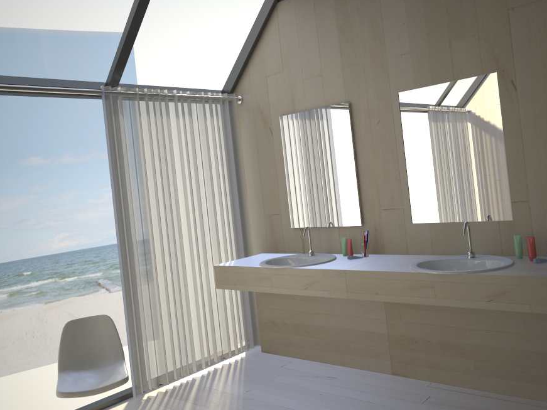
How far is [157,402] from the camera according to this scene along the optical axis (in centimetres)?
373

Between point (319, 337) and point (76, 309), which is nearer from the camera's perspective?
point (319, 337)

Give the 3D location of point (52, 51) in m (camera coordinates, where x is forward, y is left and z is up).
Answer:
(13.30, 5.29, 3.69)

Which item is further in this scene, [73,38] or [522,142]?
[73,38]

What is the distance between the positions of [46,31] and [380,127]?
469 inches

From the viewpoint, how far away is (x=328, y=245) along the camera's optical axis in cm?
412

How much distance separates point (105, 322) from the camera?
11.1 feet

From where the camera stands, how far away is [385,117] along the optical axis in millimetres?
3678

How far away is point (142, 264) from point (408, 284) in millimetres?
1809

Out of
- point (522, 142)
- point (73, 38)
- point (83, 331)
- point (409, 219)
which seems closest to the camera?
point (522, 142)

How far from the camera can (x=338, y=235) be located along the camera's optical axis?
405 cm

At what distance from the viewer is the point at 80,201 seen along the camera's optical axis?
44.6 ft

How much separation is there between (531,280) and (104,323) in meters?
2.37

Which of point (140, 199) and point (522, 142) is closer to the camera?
point (522, 142)

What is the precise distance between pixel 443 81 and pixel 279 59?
1384 millimetres

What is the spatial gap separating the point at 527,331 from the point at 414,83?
63.8 inches

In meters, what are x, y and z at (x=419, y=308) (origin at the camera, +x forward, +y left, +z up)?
(3.51, -0.92, -0.65)

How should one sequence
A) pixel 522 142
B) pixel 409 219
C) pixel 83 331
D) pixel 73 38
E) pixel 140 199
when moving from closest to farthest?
pixel 522 142 < pixel 83 331 < pixel 409 219 < pixel 140 199 < pixel 73 38

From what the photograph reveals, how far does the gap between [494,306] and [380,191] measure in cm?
122

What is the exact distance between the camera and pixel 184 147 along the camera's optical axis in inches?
163

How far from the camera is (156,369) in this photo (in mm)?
3881

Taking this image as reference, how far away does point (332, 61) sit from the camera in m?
3.92

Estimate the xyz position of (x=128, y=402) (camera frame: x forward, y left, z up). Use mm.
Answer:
(3777, 957, -1304)
